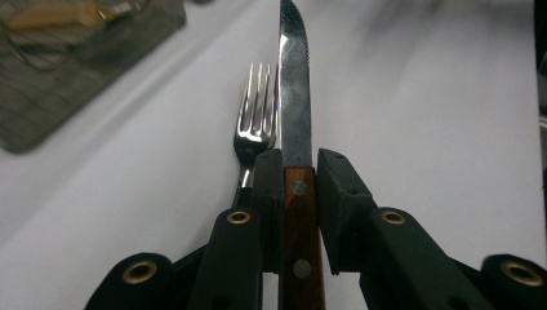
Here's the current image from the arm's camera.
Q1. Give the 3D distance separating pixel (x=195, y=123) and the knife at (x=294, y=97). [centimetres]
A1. 8.5 cm.

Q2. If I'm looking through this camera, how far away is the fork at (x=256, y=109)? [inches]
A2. 7.1 in.

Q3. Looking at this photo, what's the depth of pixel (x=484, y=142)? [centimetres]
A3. 17.2 cm.

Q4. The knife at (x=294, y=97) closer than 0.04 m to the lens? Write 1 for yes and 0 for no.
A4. 0

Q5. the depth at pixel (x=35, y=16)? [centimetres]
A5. 20.4 cm.

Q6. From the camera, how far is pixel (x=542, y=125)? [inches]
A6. 7.4 in.

